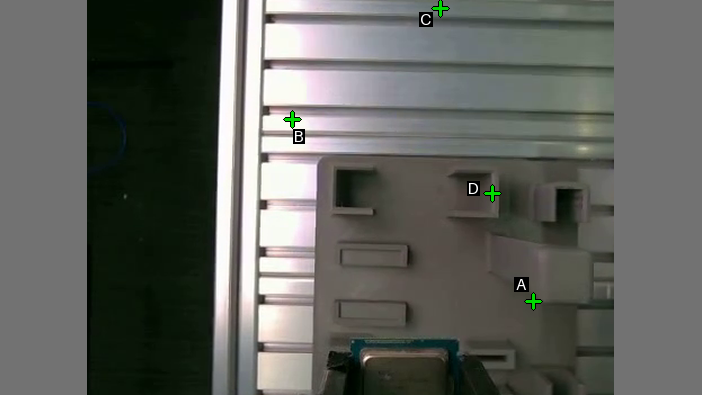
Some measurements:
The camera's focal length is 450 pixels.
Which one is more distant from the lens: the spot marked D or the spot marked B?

The spot marked B

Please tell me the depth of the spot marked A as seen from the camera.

35.9 centimetres

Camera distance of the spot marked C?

37.6 centimetres

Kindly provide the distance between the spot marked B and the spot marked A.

25.4 centimetres

